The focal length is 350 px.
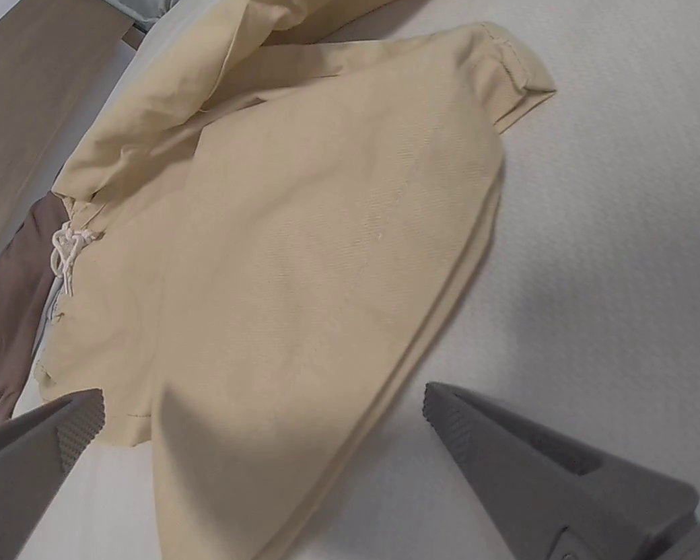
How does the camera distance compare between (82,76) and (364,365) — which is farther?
(82,76)

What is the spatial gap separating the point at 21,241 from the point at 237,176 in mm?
521

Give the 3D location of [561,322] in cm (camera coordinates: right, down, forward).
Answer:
(5.1, 1.1, 8.1)

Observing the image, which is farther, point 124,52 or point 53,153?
point 124,52

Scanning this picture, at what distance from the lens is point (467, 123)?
0.100 metres

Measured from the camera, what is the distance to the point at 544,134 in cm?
9.5

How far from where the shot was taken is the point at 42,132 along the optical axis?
697 mm

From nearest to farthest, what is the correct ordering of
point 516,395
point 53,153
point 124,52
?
point 516,395 → point 53,153 → point 124,52

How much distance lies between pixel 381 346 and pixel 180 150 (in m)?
0.207

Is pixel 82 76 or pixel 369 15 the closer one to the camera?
pixel 369 15

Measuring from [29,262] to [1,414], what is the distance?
0.219 meters

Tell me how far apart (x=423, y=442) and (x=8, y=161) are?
113.6cm

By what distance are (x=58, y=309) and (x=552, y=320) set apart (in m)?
0.359

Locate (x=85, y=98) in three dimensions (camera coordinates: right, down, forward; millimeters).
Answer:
(-838, -573, 806)

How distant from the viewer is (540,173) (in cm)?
9.4

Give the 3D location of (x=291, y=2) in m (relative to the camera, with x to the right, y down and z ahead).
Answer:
(-0.019, -0.116, 0.117)

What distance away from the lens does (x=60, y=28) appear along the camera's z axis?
704mm

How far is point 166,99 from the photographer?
15.8cm

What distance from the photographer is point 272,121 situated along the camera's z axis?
13.6 cm

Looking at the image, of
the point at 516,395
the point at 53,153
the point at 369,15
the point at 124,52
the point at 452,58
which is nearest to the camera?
the point at 516,395

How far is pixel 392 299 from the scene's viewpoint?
98 millimetres

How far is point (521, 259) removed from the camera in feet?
0.299

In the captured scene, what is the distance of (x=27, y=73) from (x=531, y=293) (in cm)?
130.1
